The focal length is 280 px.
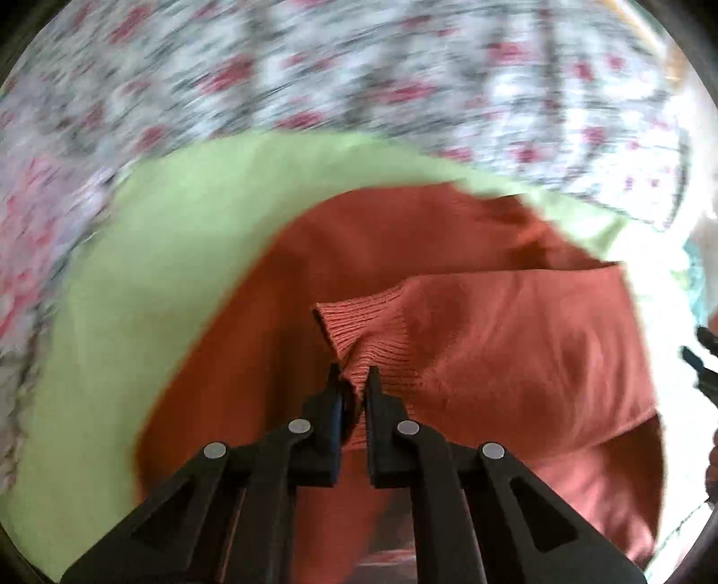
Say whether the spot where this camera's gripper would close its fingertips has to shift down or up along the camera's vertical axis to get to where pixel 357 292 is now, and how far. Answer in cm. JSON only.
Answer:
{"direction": "up", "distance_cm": 4.0}

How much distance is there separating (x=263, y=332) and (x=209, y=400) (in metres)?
0.059

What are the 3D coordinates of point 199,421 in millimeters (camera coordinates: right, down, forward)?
(-102, 78, 145)

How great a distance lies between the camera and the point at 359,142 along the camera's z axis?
0.257 m

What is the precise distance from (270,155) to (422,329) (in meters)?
0.214

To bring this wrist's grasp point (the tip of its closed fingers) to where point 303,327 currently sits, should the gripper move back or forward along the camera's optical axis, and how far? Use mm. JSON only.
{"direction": "forward", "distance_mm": 43}

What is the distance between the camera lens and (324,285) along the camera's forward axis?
0.600ft

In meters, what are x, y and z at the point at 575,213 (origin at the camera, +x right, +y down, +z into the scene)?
(0.340, -0.133, 0.314)

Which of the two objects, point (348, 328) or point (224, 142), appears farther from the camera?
point (224, 142)

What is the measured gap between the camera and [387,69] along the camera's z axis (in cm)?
19.5

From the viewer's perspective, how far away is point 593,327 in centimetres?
18.8

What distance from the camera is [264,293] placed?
0.601 feet

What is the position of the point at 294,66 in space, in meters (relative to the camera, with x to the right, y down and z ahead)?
(-0.058, -0.218, 0.186)

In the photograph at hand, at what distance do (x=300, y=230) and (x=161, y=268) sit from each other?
0.135 metres

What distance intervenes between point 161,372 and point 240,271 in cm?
10.5

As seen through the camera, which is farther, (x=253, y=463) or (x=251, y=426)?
(x=251, y=426)

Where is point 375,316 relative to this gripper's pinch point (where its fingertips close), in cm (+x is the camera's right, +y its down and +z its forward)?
(1.0, -2.6, 1.3)

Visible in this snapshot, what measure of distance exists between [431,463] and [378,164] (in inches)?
10.42

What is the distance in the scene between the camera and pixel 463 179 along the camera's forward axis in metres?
0.281

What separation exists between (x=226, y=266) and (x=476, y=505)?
226 millimetres

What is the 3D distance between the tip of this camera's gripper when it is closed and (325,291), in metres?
0.068

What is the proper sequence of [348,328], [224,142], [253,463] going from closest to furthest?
[253,463] < [348,328] < [224,142]

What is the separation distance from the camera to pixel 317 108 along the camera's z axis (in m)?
0.226

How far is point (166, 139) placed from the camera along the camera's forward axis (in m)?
0.211

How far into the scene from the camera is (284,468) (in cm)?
6.0

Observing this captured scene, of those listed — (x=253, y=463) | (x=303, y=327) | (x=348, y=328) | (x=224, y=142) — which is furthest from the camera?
(x=224, y=142)

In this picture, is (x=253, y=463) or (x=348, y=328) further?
(x=348, y=328)
